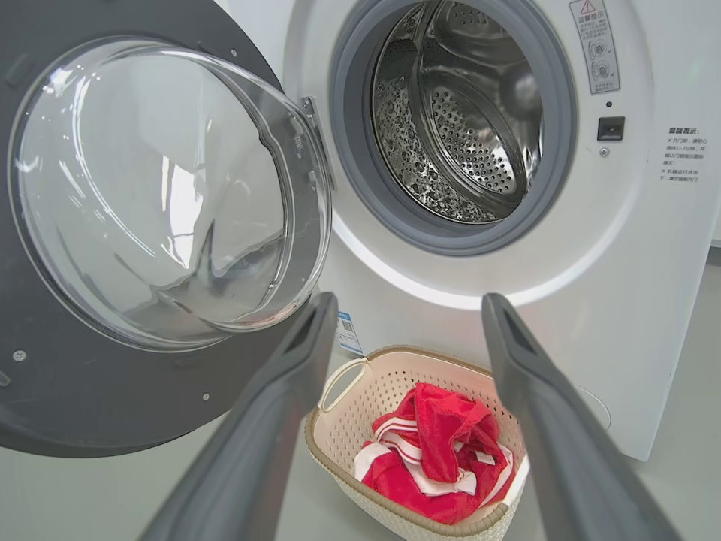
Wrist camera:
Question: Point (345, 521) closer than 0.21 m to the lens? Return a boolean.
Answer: false

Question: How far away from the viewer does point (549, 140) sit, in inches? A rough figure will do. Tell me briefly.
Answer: Point (549, 140) is at a depth of 14 in.

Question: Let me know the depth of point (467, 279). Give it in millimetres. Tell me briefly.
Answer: The distance between the lens and point (467, 279) is 501 mm.

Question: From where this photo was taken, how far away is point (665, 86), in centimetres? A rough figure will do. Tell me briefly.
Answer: The camera sees point (665, 86) at a depth of 27 cm.

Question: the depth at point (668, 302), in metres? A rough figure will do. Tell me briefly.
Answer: Point (668, 302) is at a depth of 0.34 m.

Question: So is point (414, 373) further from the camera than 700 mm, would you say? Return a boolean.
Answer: false

